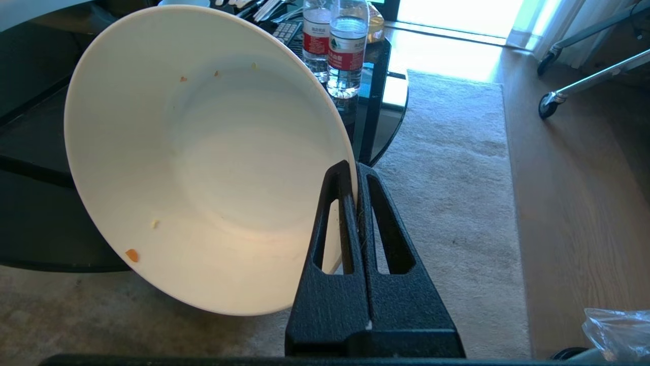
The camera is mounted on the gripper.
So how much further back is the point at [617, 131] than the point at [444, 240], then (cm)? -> Close to 36.7 centimetres.
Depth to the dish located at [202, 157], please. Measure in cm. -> Approximately 17.2 centimetres.
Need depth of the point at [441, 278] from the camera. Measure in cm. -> Roughly 85.5 centimetres from the viewpoint.
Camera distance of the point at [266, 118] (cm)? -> I'd say 16.0 centimetres.
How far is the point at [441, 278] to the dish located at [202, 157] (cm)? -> They're about 81.9 centimetres apart.
